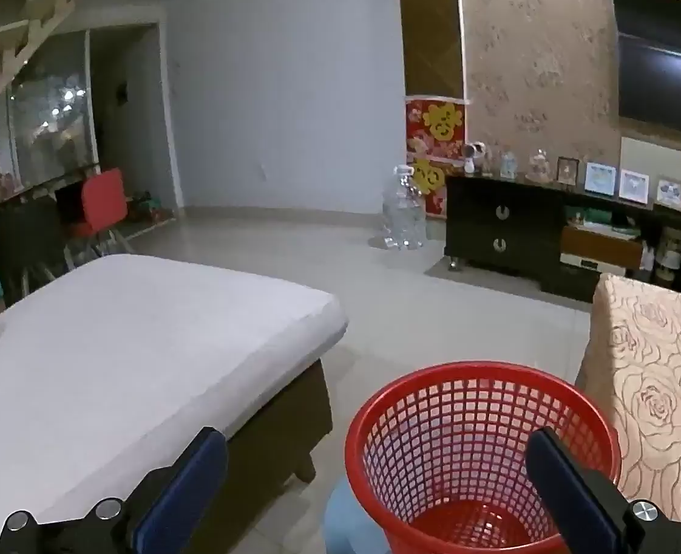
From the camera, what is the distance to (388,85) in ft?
6.31

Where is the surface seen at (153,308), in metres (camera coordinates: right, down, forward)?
(-0.307, 0.043, 0.559)

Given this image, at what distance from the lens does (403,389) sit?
0.32 metres

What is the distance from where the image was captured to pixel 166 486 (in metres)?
0.07

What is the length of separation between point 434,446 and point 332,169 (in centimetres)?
220.6

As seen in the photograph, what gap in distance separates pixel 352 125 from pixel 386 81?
35.3cm

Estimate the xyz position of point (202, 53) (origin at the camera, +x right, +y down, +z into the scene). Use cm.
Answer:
(-117.4, -189.2, 259.0)

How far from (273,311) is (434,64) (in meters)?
1.75

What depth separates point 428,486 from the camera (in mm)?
349

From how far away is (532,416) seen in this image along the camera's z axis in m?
0.30

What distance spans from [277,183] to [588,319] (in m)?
2.20

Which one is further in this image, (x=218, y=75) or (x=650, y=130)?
(x=218, y=75)

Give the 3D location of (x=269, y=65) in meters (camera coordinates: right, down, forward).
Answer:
(-0.521, -1.490, 2.310)

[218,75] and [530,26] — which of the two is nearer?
[530,26]

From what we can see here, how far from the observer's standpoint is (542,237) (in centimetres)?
134.8

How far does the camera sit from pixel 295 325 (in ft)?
1.65

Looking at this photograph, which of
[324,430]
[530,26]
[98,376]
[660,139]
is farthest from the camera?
[530,26]

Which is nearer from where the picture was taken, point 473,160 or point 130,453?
point 130,453

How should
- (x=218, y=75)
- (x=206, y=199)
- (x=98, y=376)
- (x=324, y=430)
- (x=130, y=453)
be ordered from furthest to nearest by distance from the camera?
(x=206, y=199)
(x=218, y=75)
(x=324, y=430)
(x=98, y=376)
(x=130, y=453)

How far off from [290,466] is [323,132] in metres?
2.13

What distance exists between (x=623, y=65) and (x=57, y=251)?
289.6 centimetres

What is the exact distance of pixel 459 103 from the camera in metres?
1.71

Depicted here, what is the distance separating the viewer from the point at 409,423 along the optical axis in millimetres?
322
